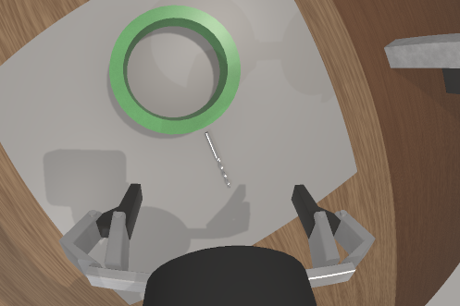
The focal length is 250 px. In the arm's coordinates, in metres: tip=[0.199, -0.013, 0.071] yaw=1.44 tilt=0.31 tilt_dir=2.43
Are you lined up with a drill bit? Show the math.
Drill bit: pixel (217, 157)
Going straight down, the gripper lands at: (202, 166)
Gap right in the picture ≈ 0.012 m
Gap up in the picture ≈ 0.009 m
Picture right, in the arm's axes = (cos(yaw), sin(yaw)) = (cos(1.44), sin(1.44)) = (0.130, 0.991)
Picture up, in the arm's axes = (-sin(yaw), cos(yaw)) = (-0.991, 0.130)
Move = gap right × picture right + gap up × picture up = 0.012 × (0.130, 0.991) + 0.009 × (-0.991, 0.130) = (-0.007, 0.013) m
Goal = tip + move = (0.199, -0.013) + (-0.007, 0.013) = (0.192, 0.000) m
Length of the move = √((-0.007)² + 0.013²) = 0.015 m
Lined up (within 0.02 m)? 0.015 < 0.02, so yes
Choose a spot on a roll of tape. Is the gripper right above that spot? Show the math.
Roll of tape: pixel (194, 24)
Going straight down, the gripper lands at: (202, 166)
Gap right in the picture ≈ -0.010 m
Gap up in the picture ≈ 0.116 m
Picture right, in the arm's axes = (cos(yaw), sin(yaw)) = (cos(1.44), sin(1.44)) = (0.130, 0.991)
Picture up, in the arm's axes = (-sin(yaw), cos(yaw)) = (-0.991, 0.130)
Move = gap right × picture right + gap up × picture up = -0.010 × (0.130, 0.991) + 0.116 × (-0.991, 0.130) = (-0.116, 0.005) m
Goal = tip + move = (0.199, -0.013) + (-0.116, 0.005) = (0.083, -0.008) m
Length of the move = √((-0.116)² + 0.005²) = 0.116 m
Lined up (within 0.02 m)? 0.116 ≥ 0.02, so no
